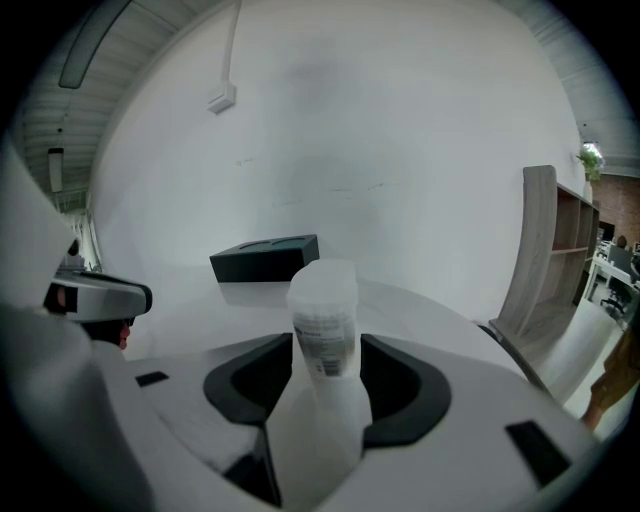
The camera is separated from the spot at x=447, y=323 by 0.146 metres.
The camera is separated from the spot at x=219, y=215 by 0.434 metres.
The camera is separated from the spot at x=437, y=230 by 0.355 metres.
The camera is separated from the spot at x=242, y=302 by 0.247 metres.
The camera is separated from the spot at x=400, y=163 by 0.319 metres.
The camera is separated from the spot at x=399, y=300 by 0.209 metres.
